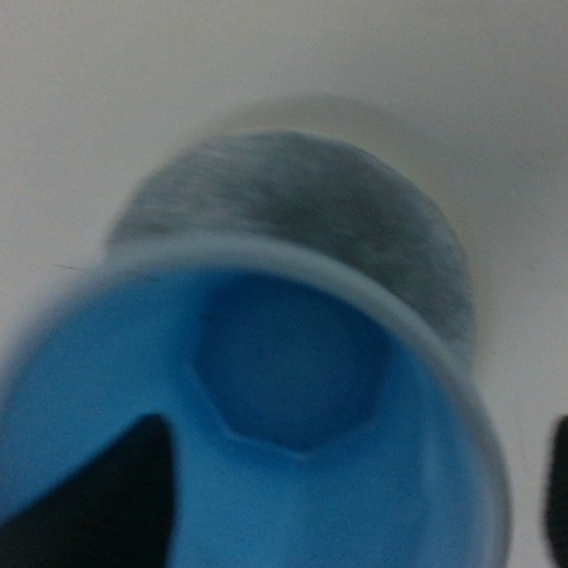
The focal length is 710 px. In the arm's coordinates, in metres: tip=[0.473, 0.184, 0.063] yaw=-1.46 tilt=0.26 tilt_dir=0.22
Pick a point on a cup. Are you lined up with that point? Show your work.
Cup: at (287, 379)
Where the gripper would land: (349, 407)
Gap right in the image: about -0.013 m
Gap up in the image: about 0.007 m
Image right, in the arm's axes = (cos(yaw), sin(yaw)) = (cos(-1.46), sin(-1.46)) = (0.111, -0.994)
Image up, in the arm's axes = (-sin(yaw), cos(yaw)) = (0.994, 0.111)
Move = gap right * image right + gap up * image up = -0.013 * (0.111, -0.994) + 0.007 * (0.994, 0.111) = (0.006, 0.014) m
New position = tip + move = (0.473, 0.184) + (0.006, 0.014) = (0.479, 0.198) m
Distance to move = sqrt(0.006^2 + 0.014^2) = 0.015 m
Lined up (within 0.02 m)? 0.015 < 0.02, so yes
